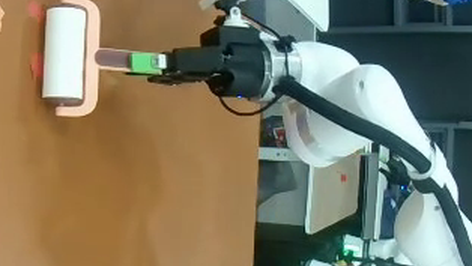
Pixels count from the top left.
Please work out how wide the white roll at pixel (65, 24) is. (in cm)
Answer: 4.5 centimetres
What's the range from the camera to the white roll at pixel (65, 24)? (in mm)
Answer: 580 millimetres
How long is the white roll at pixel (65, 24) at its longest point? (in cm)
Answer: 10.8 centimetres
